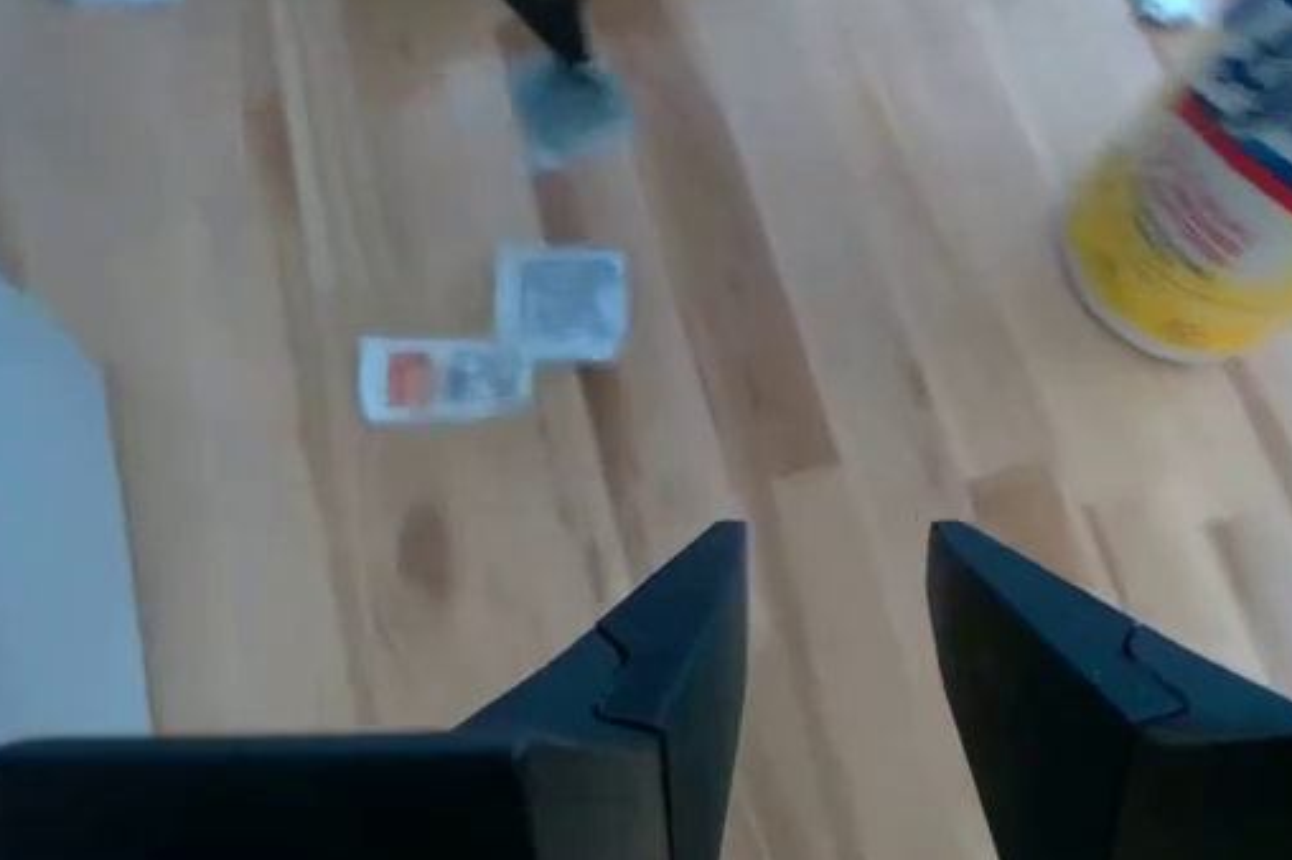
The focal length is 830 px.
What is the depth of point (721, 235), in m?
0.341
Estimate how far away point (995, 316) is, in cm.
34.7
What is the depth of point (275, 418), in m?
0.291
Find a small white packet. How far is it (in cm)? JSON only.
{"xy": [436, 382], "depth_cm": 30.3}
